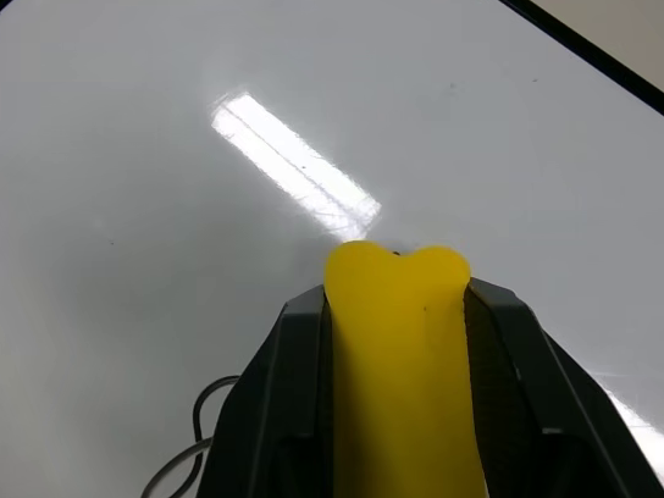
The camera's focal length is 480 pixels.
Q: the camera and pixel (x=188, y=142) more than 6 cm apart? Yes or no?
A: yes
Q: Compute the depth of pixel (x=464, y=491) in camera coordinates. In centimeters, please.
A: about 7.9 cm
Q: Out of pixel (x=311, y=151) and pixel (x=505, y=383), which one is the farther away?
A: pixel (x=311, y=151)
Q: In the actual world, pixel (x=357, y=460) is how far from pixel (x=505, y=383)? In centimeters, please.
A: about 3.0 cm
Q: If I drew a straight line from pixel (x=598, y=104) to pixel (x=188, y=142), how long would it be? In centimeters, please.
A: about 11.0 cm
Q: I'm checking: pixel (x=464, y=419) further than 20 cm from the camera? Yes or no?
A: no
